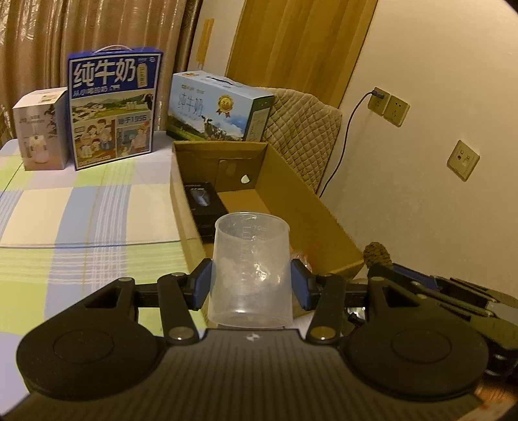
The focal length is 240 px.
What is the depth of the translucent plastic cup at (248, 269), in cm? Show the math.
Real size: about 4.5 cm
Endpoints: (212, 268), (290, 272)
Apparent size = sqrt((290 - 212)^2 + (272 - 268)^2) = 78 px
Depth = focal length * real size / apparent size = 240 * 4.5 / 78 = 13.8 cm
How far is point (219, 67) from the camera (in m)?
0.734
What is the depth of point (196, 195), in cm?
44.1
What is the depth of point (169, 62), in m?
1.185
